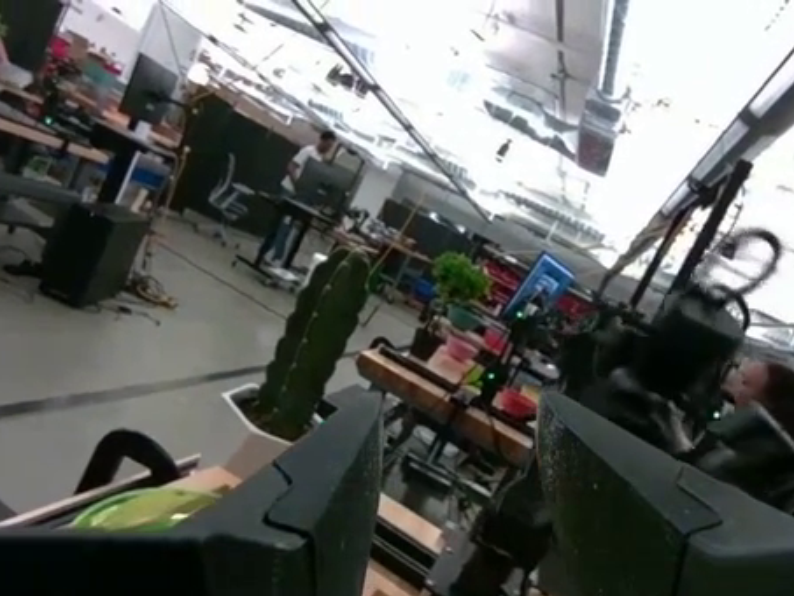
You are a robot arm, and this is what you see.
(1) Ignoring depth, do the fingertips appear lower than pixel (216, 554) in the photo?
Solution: no
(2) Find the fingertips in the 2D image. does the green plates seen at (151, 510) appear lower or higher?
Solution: lower
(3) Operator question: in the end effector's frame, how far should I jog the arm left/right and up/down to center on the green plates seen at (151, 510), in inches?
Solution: 6.9 in left / 6.9 in down
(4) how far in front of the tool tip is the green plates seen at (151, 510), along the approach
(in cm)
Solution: 19.0 cm
